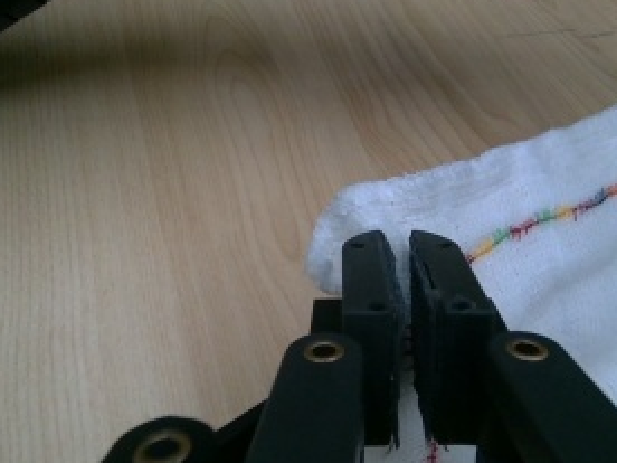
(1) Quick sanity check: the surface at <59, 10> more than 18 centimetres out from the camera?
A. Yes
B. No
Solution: A.
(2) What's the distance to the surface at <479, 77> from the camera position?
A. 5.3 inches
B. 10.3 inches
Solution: B.
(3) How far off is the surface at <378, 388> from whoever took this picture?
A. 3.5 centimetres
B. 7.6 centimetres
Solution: B.
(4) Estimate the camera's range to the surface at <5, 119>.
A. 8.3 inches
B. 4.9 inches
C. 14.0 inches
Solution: A.
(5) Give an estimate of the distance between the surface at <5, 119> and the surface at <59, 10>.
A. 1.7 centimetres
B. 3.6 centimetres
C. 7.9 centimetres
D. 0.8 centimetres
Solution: C.
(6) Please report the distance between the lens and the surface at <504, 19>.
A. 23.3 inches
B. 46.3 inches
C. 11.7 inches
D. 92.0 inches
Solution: C.
